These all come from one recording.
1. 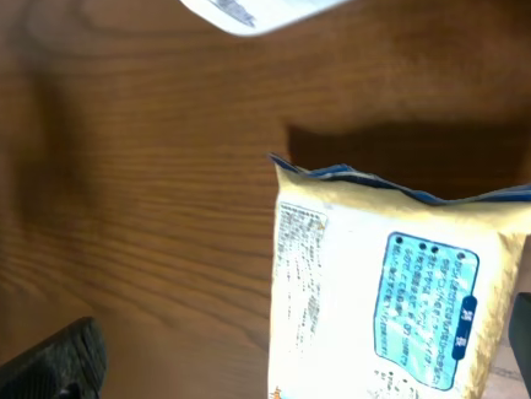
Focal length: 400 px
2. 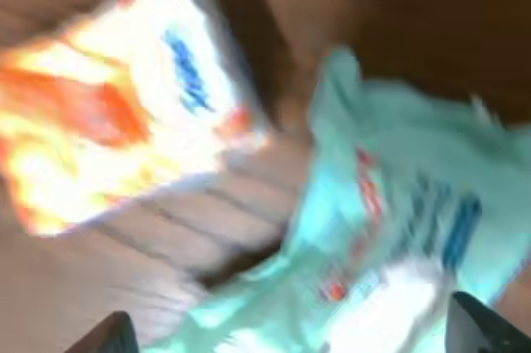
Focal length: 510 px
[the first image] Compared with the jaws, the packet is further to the right in the image.
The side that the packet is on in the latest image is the left.
